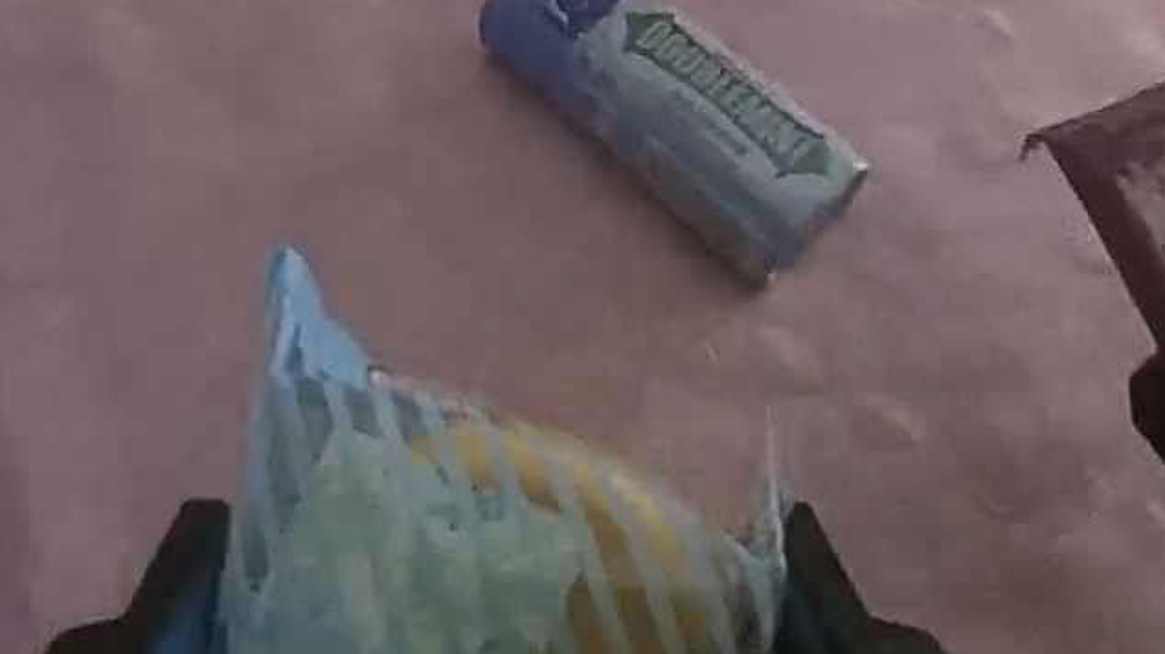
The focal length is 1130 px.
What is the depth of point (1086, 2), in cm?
23.5
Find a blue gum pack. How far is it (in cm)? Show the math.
Location: (666, 136)
Edge pixels: (614, 162), (719, 42)
Size in the image = √((719 - 614)² + (162 - 42)²) = 159 px
True size ≈ 3.1 cm
Distance = focal length × true size / size in the image = 1130 × 3.1 / 159 = 22.0 cm
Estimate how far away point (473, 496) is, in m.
0.107
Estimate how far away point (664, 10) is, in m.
0.215
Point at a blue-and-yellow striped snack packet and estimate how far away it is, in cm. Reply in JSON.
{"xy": [491, 651], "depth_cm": 10.0}
